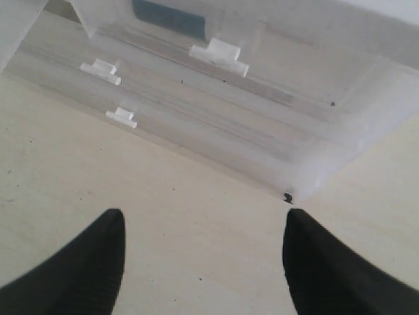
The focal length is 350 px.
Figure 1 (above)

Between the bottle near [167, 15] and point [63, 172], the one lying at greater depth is point [63, 172].
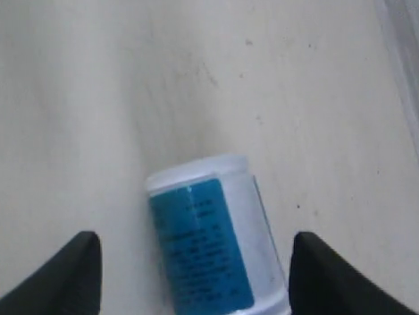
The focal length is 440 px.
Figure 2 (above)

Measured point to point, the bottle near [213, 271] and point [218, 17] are 11cm apart.
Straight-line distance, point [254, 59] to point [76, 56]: 8cm.
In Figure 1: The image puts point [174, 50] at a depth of 19cm.
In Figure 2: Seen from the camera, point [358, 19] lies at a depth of 23cm.
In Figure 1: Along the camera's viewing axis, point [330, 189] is 32cm out.
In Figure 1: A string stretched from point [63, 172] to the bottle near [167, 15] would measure 22cm.
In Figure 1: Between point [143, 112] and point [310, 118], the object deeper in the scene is point [143, 112].
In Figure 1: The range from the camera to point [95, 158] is 33cm.
